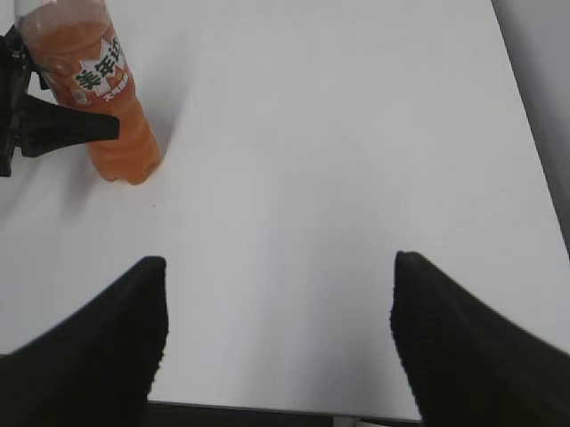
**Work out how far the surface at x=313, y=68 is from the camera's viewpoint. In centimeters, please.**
roughly 52.7 centimeters

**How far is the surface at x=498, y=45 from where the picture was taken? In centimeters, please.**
roughly 55.5 centimeters

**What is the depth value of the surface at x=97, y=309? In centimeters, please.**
roughly 8.9 centimeters

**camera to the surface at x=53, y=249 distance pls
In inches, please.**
roughly 15.6 inches

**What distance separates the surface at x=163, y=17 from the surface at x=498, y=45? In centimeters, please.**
roughly 42.7 centimeters

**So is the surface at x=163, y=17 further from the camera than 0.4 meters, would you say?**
yes

